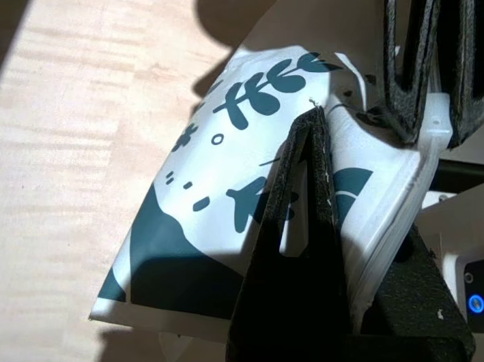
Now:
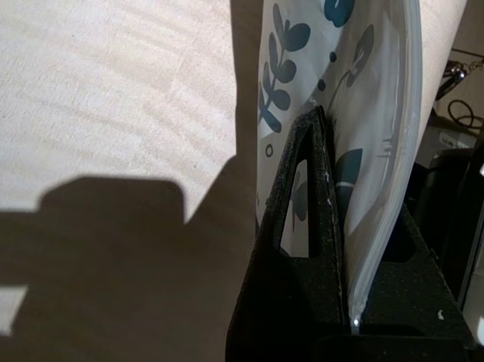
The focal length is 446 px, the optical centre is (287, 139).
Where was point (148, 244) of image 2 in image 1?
out of view
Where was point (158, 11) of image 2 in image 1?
[40, 285]
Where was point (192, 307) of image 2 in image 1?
out of view
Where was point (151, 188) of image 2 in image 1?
out of view
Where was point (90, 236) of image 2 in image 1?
out of view
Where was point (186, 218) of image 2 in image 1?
out of view
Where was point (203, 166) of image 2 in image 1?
out of view
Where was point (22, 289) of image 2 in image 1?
out of view
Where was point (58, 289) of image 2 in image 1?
out of view
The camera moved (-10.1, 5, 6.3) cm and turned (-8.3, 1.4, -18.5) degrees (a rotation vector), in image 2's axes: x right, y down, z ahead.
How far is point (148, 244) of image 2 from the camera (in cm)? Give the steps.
Same point in image 1: out of view, so can't triangulate
Depth ≈ 16.8 cm
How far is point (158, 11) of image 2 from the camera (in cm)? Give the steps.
Same point in image 1: (40, 285)
Lens distortion: small
Corrected for the turn = (40, 285) rotated by (8.3, -1.4, 18.5) degrees = (8, 133)
Parallax in x = 8 - 158 = -150 px
Pixels from centre = 8 - 287 = -279 px
Depth = (focal length * move right - pixels from centre * move ahead) / parallax = (446 * (-10.1) - (-279) * 6.3) / (-150) = (-4504.6 - (-1757.7)) / (-150) = -2746.9 / (-150) = 18.3 cm
